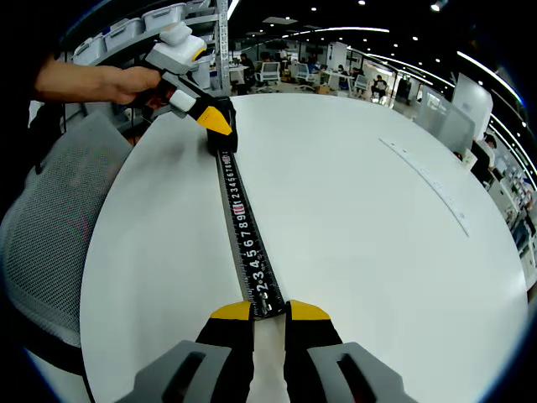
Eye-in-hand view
Q: For a two-finger grasp, how wide is the tape measure @ (260,287)?
A: 26mm
